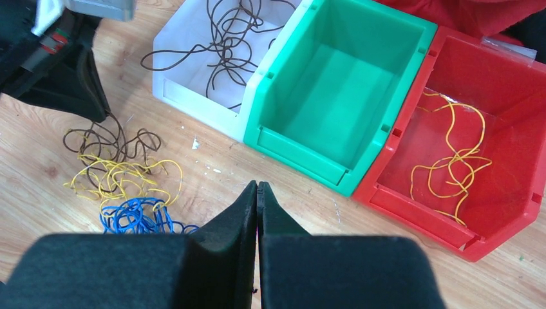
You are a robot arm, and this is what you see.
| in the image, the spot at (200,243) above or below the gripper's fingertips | Below. |
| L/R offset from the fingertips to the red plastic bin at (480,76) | Right by 21.7 centimetres. |
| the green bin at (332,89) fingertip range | 22.3 centimetres. |
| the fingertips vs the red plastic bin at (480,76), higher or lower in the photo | Lower. |
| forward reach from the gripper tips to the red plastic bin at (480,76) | 15.6 centimetres. |
